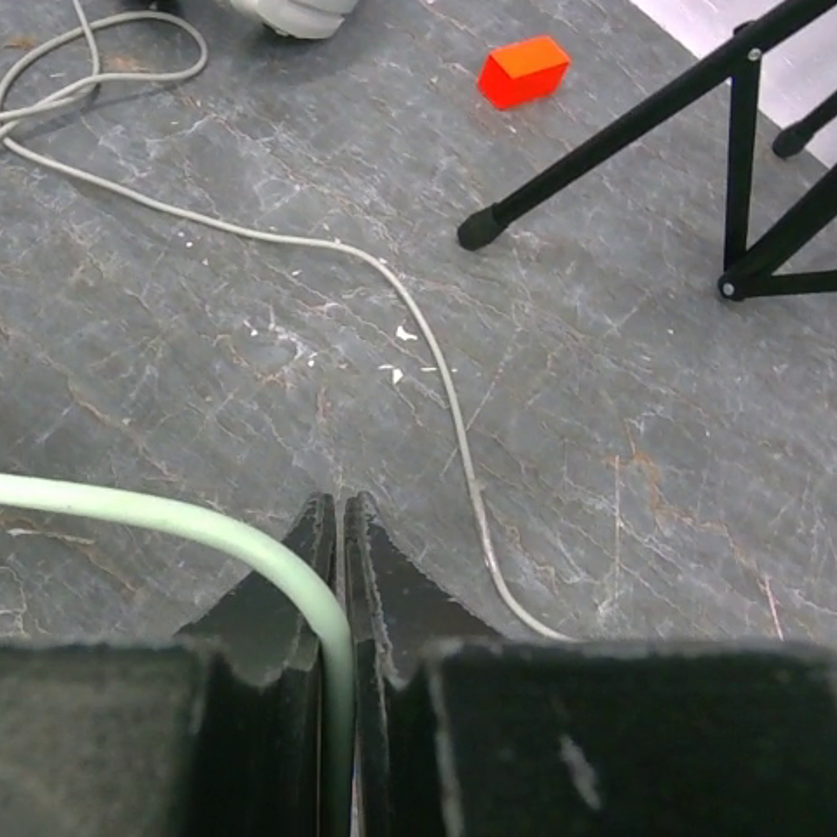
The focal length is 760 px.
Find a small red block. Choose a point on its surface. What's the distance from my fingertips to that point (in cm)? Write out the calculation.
Where the fingertips would meet: pixel (340, 506), depth ≈ 15.0 cm
Small red block: pixel (523, 68), depth ≈ 46.0 cm
Forward = object depth - fingertip depth = 46.0 - 15.0 = 31.0 cm
Right of the fingertips ≈ 10.9 cm
Down from the fingertips ≈ -23.3 cm
Straight-line distance = √(forward² + right² + down²) = √(31.0² + 10.9² + (-23.3)²) = 40.3 cm
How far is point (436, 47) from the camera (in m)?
0.492
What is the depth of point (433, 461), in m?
0.353
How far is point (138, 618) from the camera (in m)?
0.297
